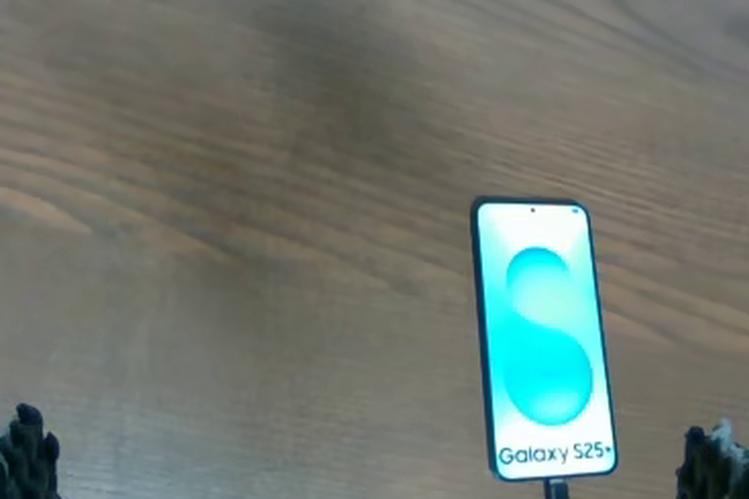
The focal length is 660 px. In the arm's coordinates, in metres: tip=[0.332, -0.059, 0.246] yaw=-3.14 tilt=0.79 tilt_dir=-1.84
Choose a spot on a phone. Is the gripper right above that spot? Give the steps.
Phone: at (550, 414)
Spot straight below the gripper: (235, 449)
Error right in the image ≈ 0.171 m
Error up in the image ≈ 0.020 m
Image right, in the arm's axes = (cos(yaw), sin(yaw)) = (cos(-3.14), sin(-3.14)) = (-1.000, -0.002)
Image up, in the arm's axes = (-sin(yaw), cos(yaw)) = (0.002, -1.000)
Move = error right * image right + error up * image up = 0.171 * (-1.000, -0.002) + 0.020 * (0.002, -1.000) = (-0.171, -0.020) m
Target = tip + move = (0.332, -0.059) + (-0.171, -0.020) = (0.161, -0.079) m
Length of the move = sqrt((-0.171)^2 + (-0.020)^2) = 0.172 m
Lined up (within 0.02 m)? 0.172 >= 0.02, so no
